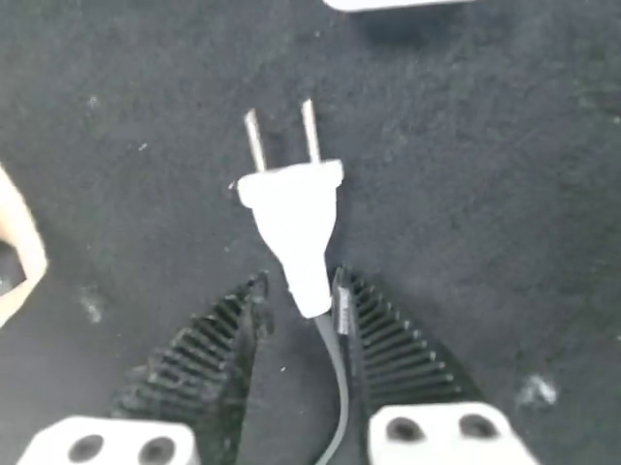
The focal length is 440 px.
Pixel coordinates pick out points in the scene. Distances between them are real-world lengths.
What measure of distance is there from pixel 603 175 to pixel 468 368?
63mm

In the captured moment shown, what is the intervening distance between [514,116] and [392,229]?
38mm

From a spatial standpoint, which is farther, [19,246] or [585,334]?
[19,246]

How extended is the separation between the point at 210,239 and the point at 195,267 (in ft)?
0.037

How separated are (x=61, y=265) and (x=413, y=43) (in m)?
0.121

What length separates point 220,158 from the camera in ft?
0.376

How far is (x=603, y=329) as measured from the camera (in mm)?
116

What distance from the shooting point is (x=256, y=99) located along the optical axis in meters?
0.107

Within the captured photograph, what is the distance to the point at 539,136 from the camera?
0.098 metres

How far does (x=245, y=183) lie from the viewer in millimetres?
111

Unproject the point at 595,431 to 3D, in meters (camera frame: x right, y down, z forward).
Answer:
(0.086, 0.061, 0.130)

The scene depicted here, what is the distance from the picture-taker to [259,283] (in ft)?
0.410

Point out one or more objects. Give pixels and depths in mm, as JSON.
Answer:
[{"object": "white two-prong plug", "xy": [292, 203], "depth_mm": 106}]

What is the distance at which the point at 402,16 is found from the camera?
0.094 metres

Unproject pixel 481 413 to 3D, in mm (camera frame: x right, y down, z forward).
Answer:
(31, 33, 78)

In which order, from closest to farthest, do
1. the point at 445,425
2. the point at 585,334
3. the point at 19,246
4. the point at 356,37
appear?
1. the point at 445,425
2. the point at 356,37
3. the point at 585,334
4. the point at 19,246

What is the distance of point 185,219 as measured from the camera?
4.89 inches

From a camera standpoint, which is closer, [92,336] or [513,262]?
[513,262]
